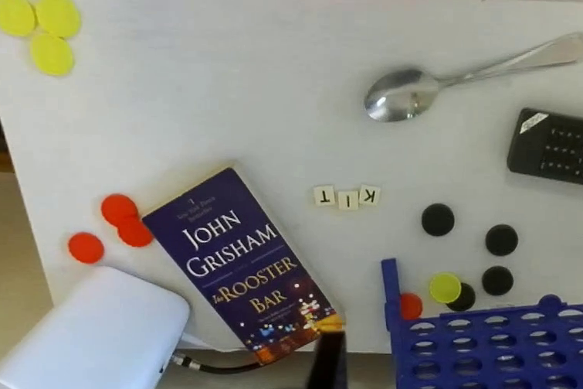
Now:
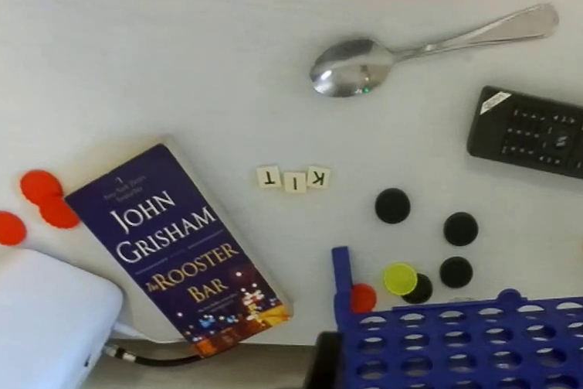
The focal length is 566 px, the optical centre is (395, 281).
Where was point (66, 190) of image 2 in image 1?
[141, 212]
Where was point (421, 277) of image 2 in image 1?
[464, 285]
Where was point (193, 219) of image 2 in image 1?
[256, 235]
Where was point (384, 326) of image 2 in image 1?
[433, 331]
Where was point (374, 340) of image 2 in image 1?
[425, 344]
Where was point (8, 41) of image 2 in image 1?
[97, 81]
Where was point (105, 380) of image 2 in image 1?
[172, 387]
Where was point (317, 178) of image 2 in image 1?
[368, 195]
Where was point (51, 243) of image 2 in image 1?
[126, 260]
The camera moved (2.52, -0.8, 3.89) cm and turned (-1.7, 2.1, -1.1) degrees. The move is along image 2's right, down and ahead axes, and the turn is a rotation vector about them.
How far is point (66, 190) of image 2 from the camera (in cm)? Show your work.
Match in image 1: (141, 212)
Lens distortion: small
Corrected for the turn = (141, 212) rotated by (1.7, -2.1, 1.1) degrees = (116, 188)
Shift in x = 116 - 66 = 50 px
Pixels from centre = 116 - 395 = -279 px
Depth = (focal length * move right - pixels from centre * move ahead) / shift = (566 * 2.52 - (-279) * 3.89) / 50 = (1426.32 - (-1085.31)) / 50 = 2511.63 / 50 = 50.2 cm
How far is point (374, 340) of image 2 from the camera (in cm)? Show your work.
Match in image 1: (425, 344)
Lens distortion: small
Corrected for the turn = (425, 344) rotated by (1.7, -2.1, 1.1) degrees = (403, 327)
Shift in x = 403 - 374 = 29 px
Pixels from centre = 403 - 395 = 8 px
Depth = (focal length * move right - pixels from centre * move ahead) / shift = (566 * 2.52 - 8 * 3.89) / 29 = (1426.32 - 31.12) / 29 = 1395.2 / 29 = 48.1 cm
